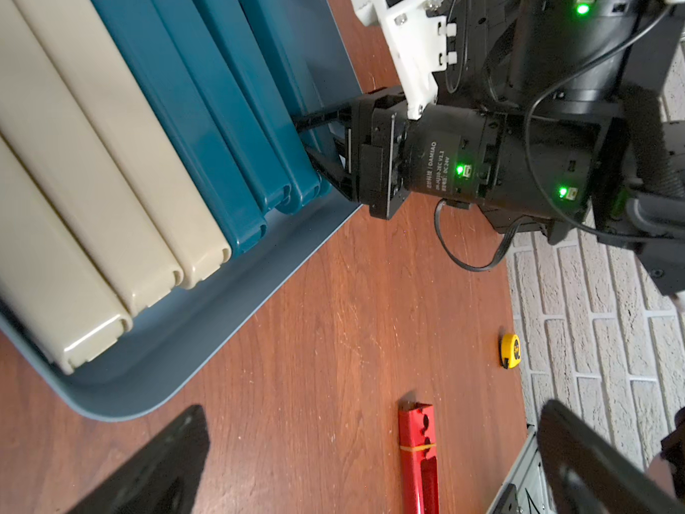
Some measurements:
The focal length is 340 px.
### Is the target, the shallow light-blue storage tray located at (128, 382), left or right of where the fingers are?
Left.

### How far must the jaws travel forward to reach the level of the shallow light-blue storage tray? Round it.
About 5 cm.

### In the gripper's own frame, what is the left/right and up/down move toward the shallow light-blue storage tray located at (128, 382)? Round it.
Left 12 cm, down 5 cm.

